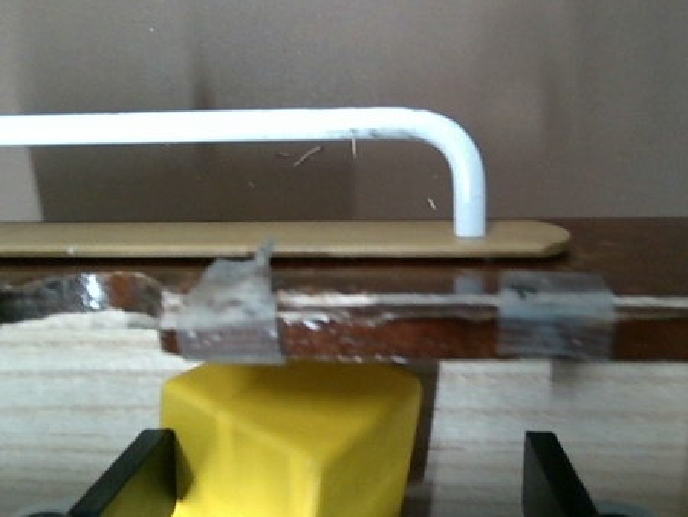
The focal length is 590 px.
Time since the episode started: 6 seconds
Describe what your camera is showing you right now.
A yellow block sits on a pale wood-grain surface near the dark tips of a gripper. Behind it is a dark brown edge patched with clear tape, and beyond that a white bent bar is fixed to a tan strip with rounded corners.
How far are the yellow block at x=292, y=481 and point x=12, y=338 from each other, in millimeters? No need to be exact. Format: JSON
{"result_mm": 123}
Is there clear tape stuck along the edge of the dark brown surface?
Yes, pieces of clear tape are stuck along its edge.
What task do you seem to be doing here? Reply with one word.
Grasping
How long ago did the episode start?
The episode started 6 seconds ago.
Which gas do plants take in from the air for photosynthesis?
Plants take in carbon dioxide for photosynthesis.
